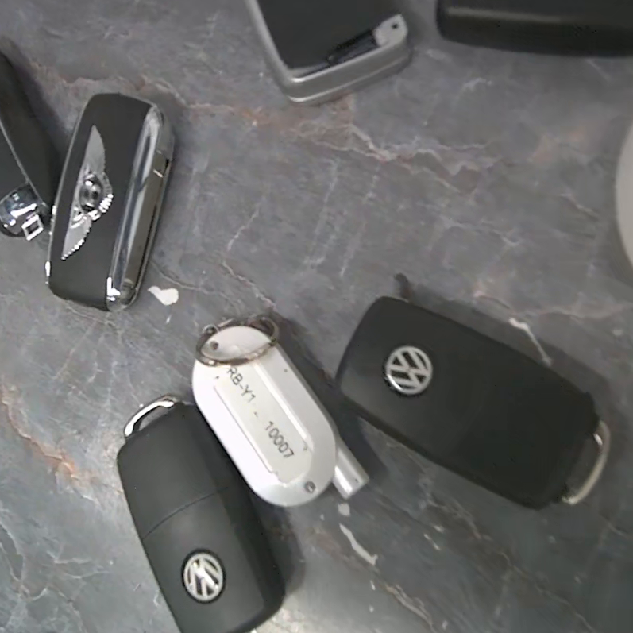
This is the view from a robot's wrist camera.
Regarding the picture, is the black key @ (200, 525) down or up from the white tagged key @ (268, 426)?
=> down
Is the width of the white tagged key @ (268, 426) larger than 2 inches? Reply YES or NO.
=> NO
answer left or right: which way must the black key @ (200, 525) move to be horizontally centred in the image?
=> right
